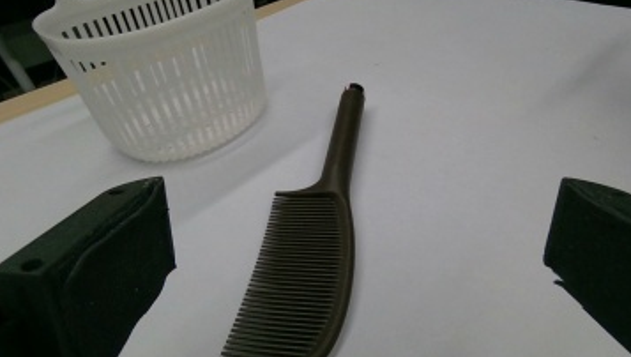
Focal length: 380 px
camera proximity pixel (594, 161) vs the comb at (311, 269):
The comb at (311, 269)
